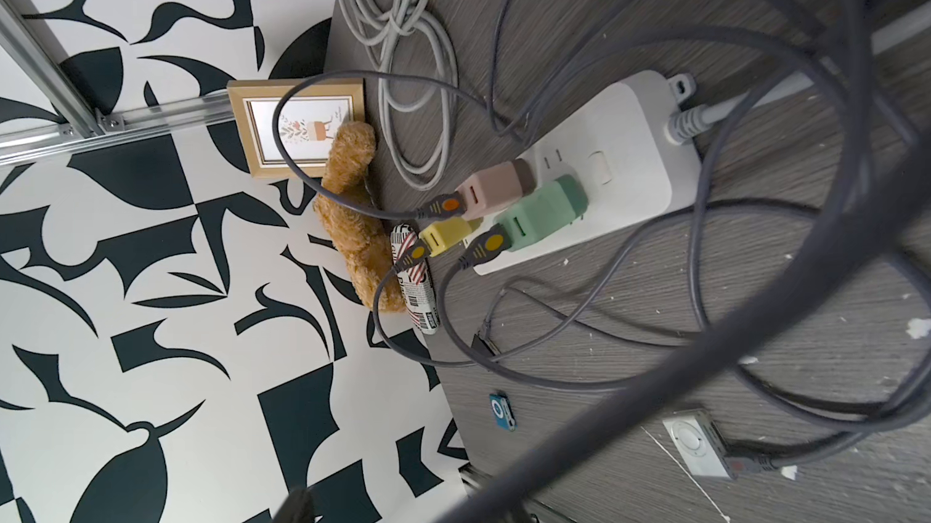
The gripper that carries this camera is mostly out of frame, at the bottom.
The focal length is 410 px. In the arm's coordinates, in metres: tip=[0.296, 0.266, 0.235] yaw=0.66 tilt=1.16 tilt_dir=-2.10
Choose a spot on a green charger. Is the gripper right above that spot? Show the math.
Green charger: at (554, 207)
Going straight down, the gripper lands at: (927, 228)
Error right in the image: about -0.120 m
Error up in the image: about -0.056 m (measured in the arm's xy plane; from this camera angle, the point appears above the landing spot)
Image right, in the arm's axes = (cos(yaw), sin(yaw)) = (cos(0.66), sin(0.66)) = (0.790, 0.613)
Image up, in the arm's axes = (-sin(yaw), cos(yaw)) = (-0.613, 0.790)
Move = error right * image right + error up * image up = -0.120 * (0.790, 0.613) + (-0.056) * (-0.613, 0.790) = (-0.060, -0.118) m
Target = tip + move = (0.296, 0.266) + (-0.060, -0.118) = (0.236, 0.148) m
Length of the move = sqrt((-0.060)^2 + (-0.118)^2) = 0.132 m
Lined up (within 0.02 m)? 0.132 >= 0.02, so no
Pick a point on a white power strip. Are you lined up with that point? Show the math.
White power strip: at (607, 145)
Going straight down, the gripper lands at: (927, 228)
Error right in the image: about -0.121 m
Error up in the image: about -0.024 m (measured in the arm's xy plane; from this camera angle, the point appears above the landing spot)
Image right, in the arm's axes = (cos(yaw), sin(yaw)) = (cos(0.66), sin(0.66)) = (0.790, 0.613)
Image up, in the arm's axes = (-sin(yaw), cos(yaw)) = (-0.613, 0.790)
Move = error right * image right + error up * image up = -0.121 * (0.790, 0.613) + (-0.024) * (-0.613, 0.790) = (-0.081, -0.093) m
Target = tip + move = (0.296, 0.266) + (-0.081, -0.093) = (0.215, 0.173) m
Length of the move = sqrt((-0.081)^2 + (-0.093)^2) = 0.123 m
Lined up (within 0.02 m)? 0.123 >= 0.02, so no
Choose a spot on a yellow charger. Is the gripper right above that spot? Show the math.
Yellow charger: at (443, 235)
Going straight down, the gripper lands at: (927, 228)
Error right in the image: about -0.209 m
Error up in the image: about -0.143 m
Image right, in the arm's axes = (cos(yaw), sin(yaw)) = (cos(0.66), sin(0.66)) = (0.790, 0.613)
Image up, in the arm's axes = (-sin(yaw), cos(yaw)) = (-0.613, 0.790)
Move = error right * image right + error up * image up = -0.209 * (0.790, 0.613) + (-0.143) * (-0.613, 0.790) = (-0.077, -0.241) m
Target = tip + move = (0.296, 0.266) + (-0.077, -0.241) = (0.219, 0.025) m
Length of the move = sqrt((-0.077)^2 + (-0.241)^2) = 0.253 m
Lined up (within 0.02 m)? 0.253 >= 0.02, so no
